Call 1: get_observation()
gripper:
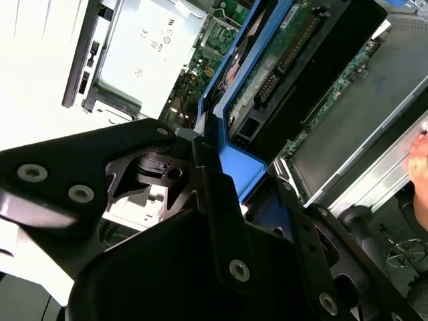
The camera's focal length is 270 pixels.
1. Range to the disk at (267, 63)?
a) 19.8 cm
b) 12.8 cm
b) 12.8 cm
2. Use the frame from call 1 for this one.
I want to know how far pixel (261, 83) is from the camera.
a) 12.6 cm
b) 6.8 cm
a) 12.6 cm
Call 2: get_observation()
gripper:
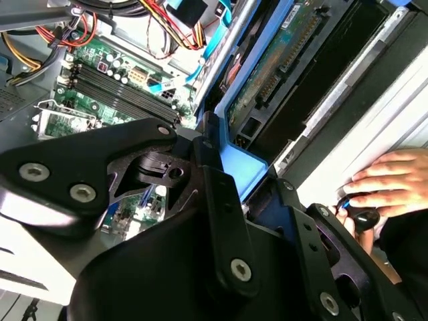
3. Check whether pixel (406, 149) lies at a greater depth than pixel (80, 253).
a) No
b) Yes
b) Yes
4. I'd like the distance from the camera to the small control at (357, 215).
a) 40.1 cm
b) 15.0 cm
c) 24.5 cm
a) 40.1 cm
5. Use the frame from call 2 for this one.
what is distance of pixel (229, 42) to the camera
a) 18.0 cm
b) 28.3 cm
a) 18.0 cm
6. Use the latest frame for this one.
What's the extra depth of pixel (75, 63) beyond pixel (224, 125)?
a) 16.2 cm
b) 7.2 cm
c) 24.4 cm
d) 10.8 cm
a) 16.2 cm
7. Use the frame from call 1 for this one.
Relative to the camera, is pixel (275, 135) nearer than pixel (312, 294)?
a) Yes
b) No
b) No
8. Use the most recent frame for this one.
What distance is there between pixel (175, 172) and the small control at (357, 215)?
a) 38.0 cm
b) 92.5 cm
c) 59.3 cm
a) 38.0 cm
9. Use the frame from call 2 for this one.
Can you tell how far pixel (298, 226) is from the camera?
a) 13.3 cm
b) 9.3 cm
b) 9.3 cm
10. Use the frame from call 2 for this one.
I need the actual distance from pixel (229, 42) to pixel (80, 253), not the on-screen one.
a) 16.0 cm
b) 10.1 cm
a) 16.0 cm
